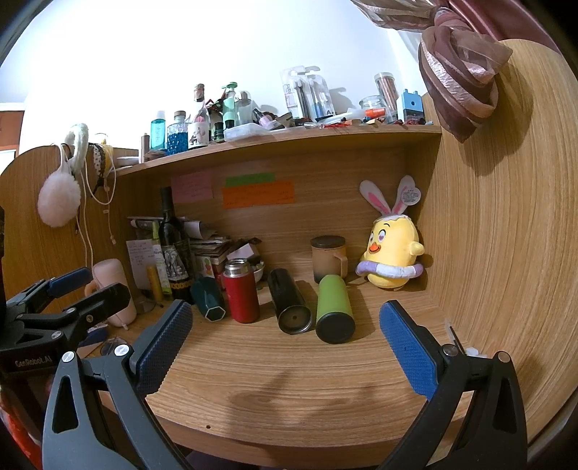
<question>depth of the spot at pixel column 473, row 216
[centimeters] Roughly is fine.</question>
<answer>26 cm</answer>
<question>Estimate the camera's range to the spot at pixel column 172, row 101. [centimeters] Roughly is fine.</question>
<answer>58 cm</answer>
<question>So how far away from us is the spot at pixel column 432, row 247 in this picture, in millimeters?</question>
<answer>422 mm</answer>
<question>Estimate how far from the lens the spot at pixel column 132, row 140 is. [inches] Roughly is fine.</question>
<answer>25 in</answer>
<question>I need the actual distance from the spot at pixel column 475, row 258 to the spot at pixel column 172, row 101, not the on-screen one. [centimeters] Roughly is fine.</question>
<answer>90 cm</answer>
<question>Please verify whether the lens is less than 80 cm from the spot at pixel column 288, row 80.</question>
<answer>Yep</answer>
